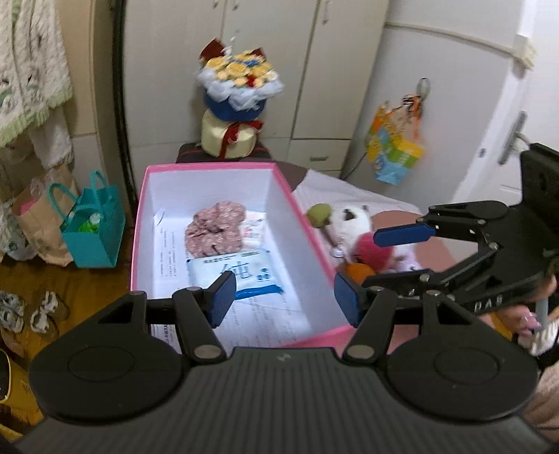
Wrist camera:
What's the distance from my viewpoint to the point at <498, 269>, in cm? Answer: 12.3
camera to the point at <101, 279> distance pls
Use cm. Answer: 95.2
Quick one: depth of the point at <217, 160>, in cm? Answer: 85.3
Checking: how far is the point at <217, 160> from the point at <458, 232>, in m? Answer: 0.787
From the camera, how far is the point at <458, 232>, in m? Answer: 0.188
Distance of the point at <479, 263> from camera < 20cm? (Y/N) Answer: Y.
